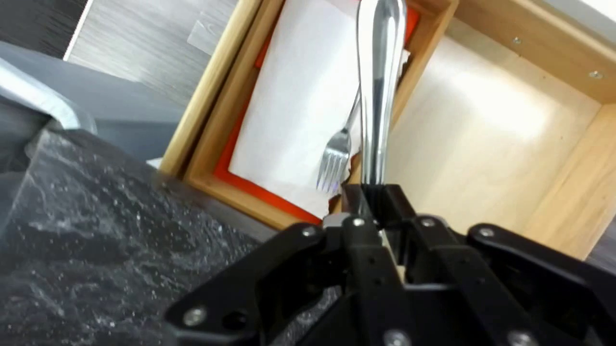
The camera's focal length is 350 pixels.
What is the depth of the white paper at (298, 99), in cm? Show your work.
Real size ≈ 10.0 cm
Edge pixels: (254, 89), (349, 112)
Size in pixels = sqrt((349 - 254)^2 + (112 - 89)^2) = 98 px
Distance from the camera = focal length * real size / size in pixels = 350 * 10.0 / 98 = 35.7 cm
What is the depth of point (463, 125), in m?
0.384
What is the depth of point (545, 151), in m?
0.388
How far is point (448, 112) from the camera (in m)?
0.382
